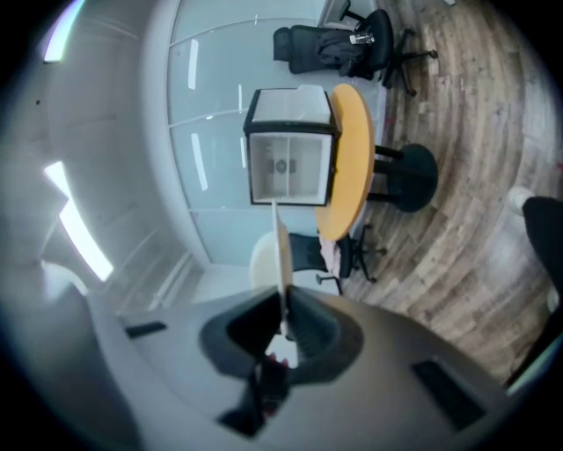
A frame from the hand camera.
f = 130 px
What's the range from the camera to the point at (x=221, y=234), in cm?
That's 178.8 cm.
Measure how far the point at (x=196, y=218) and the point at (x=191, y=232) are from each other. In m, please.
They're about 0.338 m apart.
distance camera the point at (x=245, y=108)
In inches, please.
38.3 in or so.
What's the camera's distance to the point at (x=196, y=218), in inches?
Close to 65.1 in.
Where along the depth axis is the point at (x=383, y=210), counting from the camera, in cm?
About 117.2 cm from the camera.
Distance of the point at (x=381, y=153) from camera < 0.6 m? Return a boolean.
False
